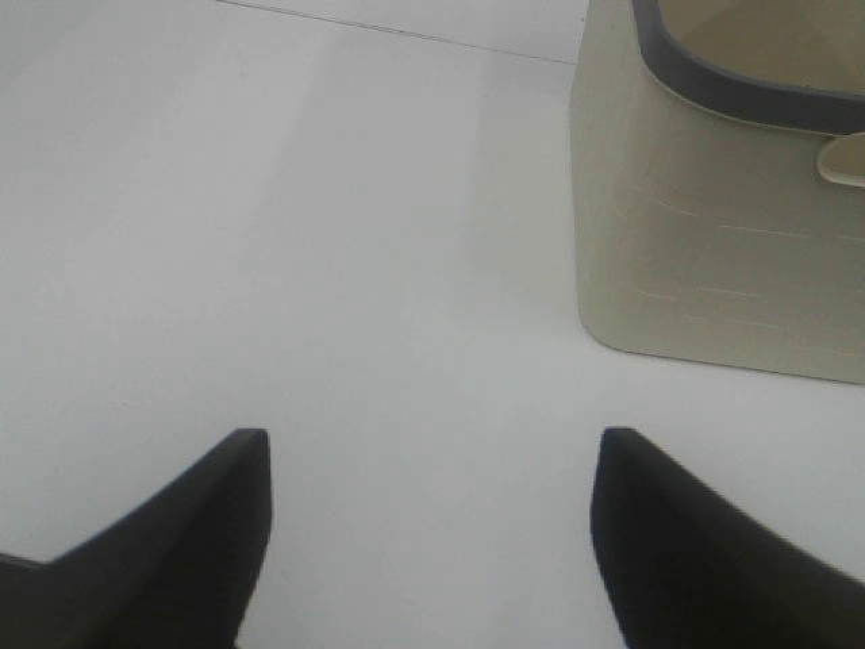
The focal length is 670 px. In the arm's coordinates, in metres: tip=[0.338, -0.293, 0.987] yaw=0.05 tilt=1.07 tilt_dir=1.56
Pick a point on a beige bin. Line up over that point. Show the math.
Beige bin: at (717, 230)
Going straight down, the gripper lands: below the image
Offset right in the image ≈ 0.166 m
Offset up in the image ≈ 0.201 m
Image right, in the arm's axes = (cos(yaw), sin(yaw)) = (cos(0.05), sin(0.05)) = (0.999, 0.050)
Image up, in the arm's axes = (-sin(yaw), cos(yaw)) = (-0.050, 0.999)
Move = offset right × image right + offset up × image up = 0.166 × (0.999, 0.050) + 0.201 × (-0.050, 0.999) = (0.156, 0.209) m
New position = tip + move = (0.338, -0.293) + (0.156, 0.209) = (0.494, -0.084) m
Length of the move = √(0.156² + 0.209²) = 0.261 m
Lined up already (within 0.02 m)? 0.261 ≥ 0.02, so no
